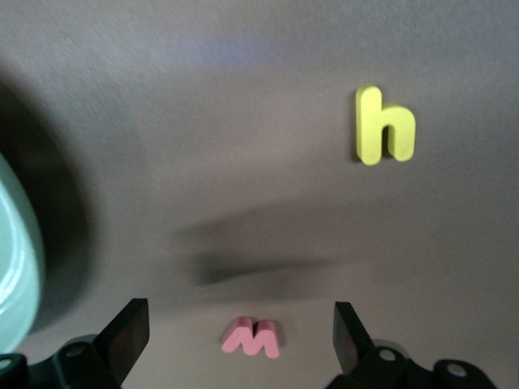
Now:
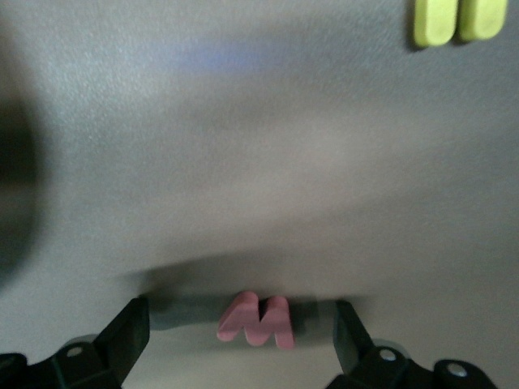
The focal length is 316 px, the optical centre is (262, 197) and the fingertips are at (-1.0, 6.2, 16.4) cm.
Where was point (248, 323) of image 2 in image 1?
[244, 340]
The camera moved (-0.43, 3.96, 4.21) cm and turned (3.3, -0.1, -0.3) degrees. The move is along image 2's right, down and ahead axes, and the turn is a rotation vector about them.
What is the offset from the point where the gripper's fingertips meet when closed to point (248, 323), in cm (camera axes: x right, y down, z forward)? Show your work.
Same point in image 1: (244, 340)
Lens distortion: small
Without the rotation = (244, 340) rotated by (-3.3, 0.1, 0.3) degrees = (243, 362)
Shift in y = 362 - 323 = 39 px
Pixels from centre = 362 - 197 = 165 px
Depth = (focal length * move down - pixels from centre * move ahead) / shift = (316 * 3.96 - 165 * 4.21) / 39 = (1251.36 - 694.65) / 39 = 556.71 / 39 = 14.3 cm
Right of the camera = (x - centre x) * depth / focal length = (248 - 262) * 14.3 / 316 = -0.6 cm
Down from the camera = (y - centre y) * depth / focal length = (323 - 197) * 14.3 / 316 = 5.7 cm
Offset = (right, down, depth) - fingertips = (-0.6, 5.7, 14.3) - (-1.0, 6.2, 16.4) = (0.4, -0.5, -2.1) cm
Between the fingers? yes
